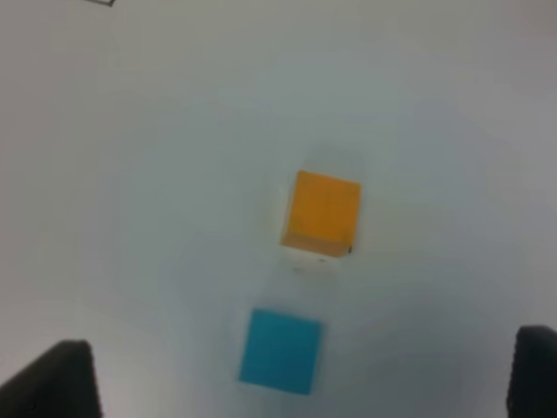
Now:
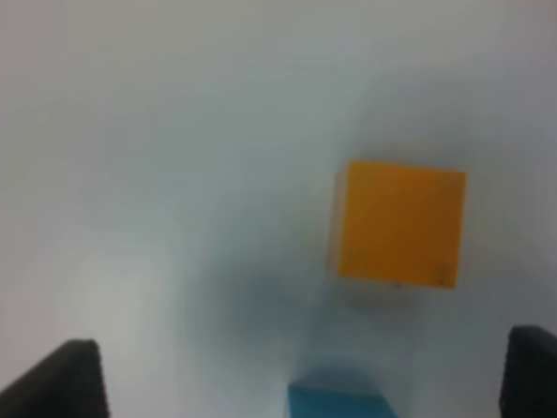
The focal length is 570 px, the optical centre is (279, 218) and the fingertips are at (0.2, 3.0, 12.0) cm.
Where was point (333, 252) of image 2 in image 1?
[284, 227]
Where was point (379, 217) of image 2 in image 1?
[313, 201]
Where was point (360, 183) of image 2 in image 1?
[304, 182]
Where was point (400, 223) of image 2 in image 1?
[324, 206]
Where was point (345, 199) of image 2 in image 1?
[295, 189]
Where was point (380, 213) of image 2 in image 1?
[313, 199]
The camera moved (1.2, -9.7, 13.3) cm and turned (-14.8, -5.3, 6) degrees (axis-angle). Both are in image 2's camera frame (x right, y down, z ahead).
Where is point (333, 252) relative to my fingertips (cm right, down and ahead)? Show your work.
In image 1: (284, 227)
Lens distortion: small
Without the rotation = (284, 227) rotated by (14.8, 5.3, -6) degrees = (331, 73)
Disparity in y = 73 - 252 = -179 px
Pixels from centre = 73 - 218 = -145 px
Depth = (focal length * move down - pixels from centre * move ahead) / disparity = (570 * (-9.7) - (-145) * 13.3) / (-179) = (-5529 - (-1928.5)) / (-179) = -3600.5 / (-179) = 20.1 cm
Right of the camera = (x - centre x) * depth / focal length = (333 - 279) * 20.1 / 570 = 1.9 cm
Down from the camera = (y - centre y) * depth / focal length = (252 - 218) * 20.1 / 570 = 1.2 cm
From the fingertips = (right, down, depth) - fingertips = (1.9, 1.2, 20.1) - (0.2, 3.0, 12.0) = (1.7, -1.8, 8.1) cm
Between the fingers? no
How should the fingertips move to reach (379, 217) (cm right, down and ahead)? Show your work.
In image 1: (313, 201)
Lens distortion: small
Without the rotation = (313, 201) rotated by (14.8, 5.3, -6) degrees = (359, 42)
Disparity in y = 42 - 217 = -175 px
Pixels from centre = 42 - 218 = -176 px
Depth = (focal length * move down - pixels from centre * move ahead) / disparity = (570 * (-9.7) - (-176) * 13.3) / (-175) = (-5529 - (-2340.8)) / (-175) = -3188.2 / (-175) = 18.2 cm
Right of the camera = (x - centre x) * depth / focal length = (379 - 279) * 18.2 / 570 = 3.2 cm
Down from the camera = (y - centre y) * depth / focal length = (217 - 218) * 18.2 / 570 = 0.0 cm
From the fingertips = (right, down, depth) - fingertips = (3.2, 0.0, 18.2) - (0.2, 3.0, 12.0) = (3.0, -3.0, 6.2) cm
Between the fingers? no
